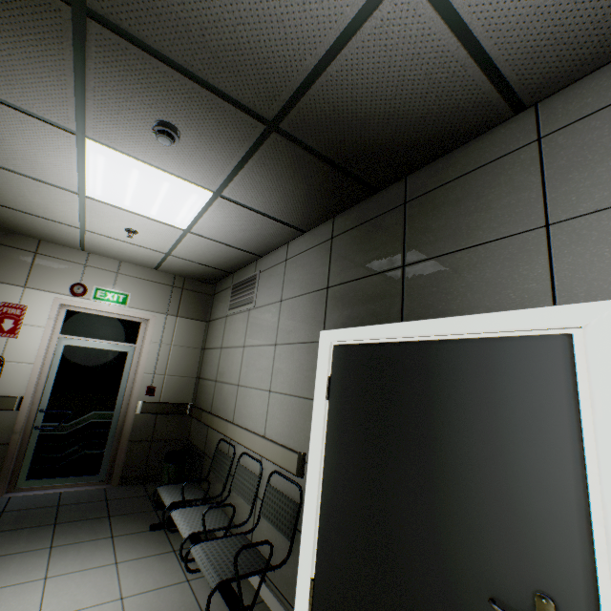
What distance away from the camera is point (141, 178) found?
2600mm

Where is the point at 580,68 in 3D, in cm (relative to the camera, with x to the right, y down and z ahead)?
(127, -109, 141)

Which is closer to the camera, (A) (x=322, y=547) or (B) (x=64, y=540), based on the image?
(A) (x=322, y=547)

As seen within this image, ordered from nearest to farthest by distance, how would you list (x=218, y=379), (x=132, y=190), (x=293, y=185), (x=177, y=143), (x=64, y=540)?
(x=177, y=143)
(x=293, y=185)
(x=132, y=190)
(x=64, y=540)
(x=218, y=379)

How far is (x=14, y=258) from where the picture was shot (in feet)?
13.6

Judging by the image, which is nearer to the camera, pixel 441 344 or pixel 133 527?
pixel 441 344

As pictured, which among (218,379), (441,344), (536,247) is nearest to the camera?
(536,247)

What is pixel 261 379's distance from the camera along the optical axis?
3389 millimetres

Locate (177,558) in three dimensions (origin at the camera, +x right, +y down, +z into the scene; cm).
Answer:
(-123, 242, 292)

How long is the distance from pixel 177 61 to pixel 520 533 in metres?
2.69

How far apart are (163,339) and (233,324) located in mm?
1493

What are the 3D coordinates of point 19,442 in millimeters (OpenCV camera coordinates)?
(-3702, 1774, 3955)

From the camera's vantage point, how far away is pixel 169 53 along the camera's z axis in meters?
1.54

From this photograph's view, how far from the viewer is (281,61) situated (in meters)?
1.52

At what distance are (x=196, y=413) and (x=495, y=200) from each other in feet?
15.4

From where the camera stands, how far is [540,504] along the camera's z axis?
1.22m

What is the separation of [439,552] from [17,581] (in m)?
3.22

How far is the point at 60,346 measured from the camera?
4.40 meters

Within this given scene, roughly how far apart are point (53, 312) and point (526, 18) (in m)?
5.51

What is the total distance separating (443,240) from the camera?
1.89 metres

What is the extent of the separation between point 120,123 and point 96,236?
2.44m

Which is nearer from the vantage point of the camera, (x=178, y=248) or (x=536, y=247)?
(x=536, y=247)

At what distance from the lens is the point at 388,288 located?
2170mm
